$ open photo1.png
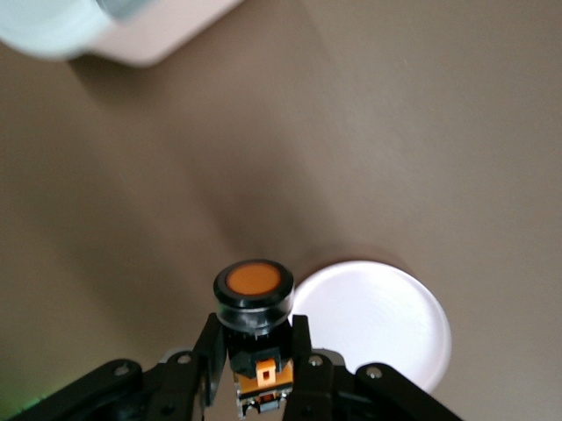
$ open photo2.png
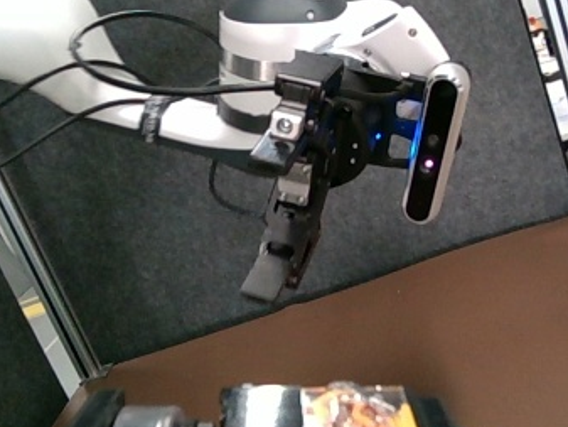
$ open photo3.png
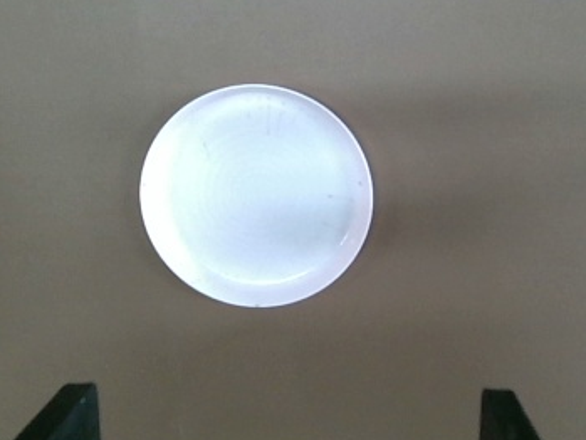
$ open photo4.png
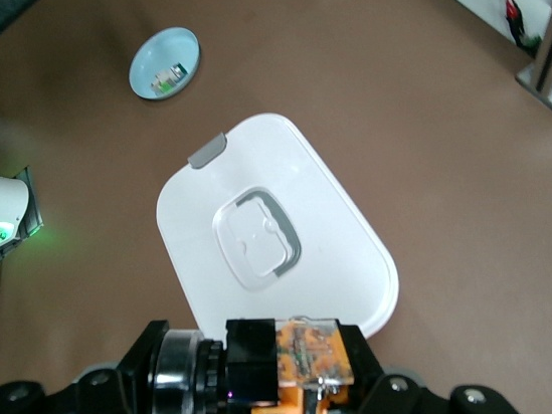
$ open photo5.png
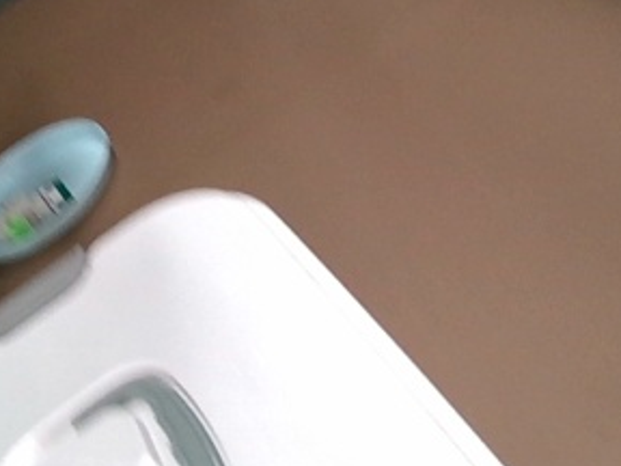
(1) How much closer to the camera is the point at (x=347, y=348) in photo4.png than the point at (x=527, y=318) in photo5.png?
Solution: 34.3 cm
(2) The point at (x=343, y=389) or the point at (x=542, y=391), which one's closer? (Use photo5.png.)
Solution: the point at (x=343, y=389)
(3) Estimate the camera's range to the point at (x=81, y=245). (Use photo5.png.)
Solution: 73.1 cm
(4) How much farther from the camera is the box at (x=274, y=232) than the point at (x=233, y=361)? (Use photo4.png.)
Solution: 35.2 cm
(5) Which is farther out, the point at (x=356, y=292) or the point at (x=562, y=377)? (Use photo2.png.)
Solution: the point at (x=356, y=292)
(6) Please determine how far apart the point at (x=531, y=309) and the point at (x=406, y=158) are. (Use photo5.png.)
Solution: 17.7 cm
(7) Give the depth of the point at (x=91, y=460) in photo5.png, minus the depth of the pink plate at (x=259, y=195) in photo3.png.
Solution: -21.6 cm
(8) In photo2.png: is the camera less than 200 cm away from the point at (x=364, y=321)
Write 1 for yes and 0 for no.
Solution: 1
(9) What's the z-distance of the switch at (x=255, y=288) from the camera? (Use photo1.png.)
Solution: 14.4 cm
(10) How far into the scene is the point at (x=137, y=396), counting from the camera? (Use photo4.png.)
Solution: 12.7 cm
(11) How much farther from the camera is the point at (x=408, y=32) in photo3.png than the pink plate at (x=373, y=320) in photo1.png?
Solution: 9.6 cm
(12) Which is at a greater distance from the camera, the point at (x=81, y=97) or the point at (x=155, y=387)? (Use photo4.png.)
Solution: the point at (x=81, y=97)
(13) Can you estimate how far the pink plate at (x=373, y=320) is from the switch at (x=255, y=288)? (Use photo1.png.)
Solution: 29.0 cm
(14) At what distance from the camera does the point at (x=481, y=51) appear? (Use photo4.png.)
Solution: 61.1 cm
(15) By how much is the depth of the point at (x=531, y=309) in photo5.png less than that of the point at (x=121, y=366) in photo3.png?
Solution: 11.3 cm
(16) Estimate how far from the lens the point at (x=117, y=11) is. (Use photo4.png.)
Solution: 103.8 cm
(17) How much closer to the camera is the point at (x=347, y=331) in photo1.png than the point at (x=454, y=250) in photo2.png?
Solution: 98.4 cm
